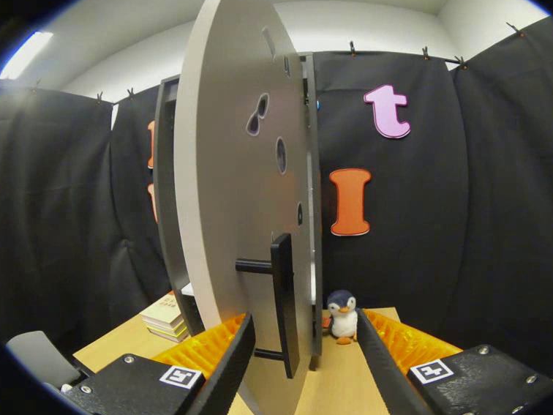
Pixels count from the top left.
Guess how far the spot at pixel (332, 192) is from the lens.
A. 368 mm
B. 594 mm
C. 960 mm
C
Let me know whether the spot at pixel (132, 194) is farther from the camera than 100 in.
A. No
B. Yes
A
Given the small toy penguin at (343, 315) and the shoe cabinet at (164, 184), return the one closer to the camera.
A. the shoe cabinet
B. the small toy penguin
A
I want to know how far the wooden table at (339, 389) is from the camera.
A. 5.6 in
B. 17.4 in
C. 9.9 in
B
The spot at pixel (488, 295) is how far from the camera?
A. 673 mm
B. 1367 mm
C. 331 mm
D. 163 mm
A
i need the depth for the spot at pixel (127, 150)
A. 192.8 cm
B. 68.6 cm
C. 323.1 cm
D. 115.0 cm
D
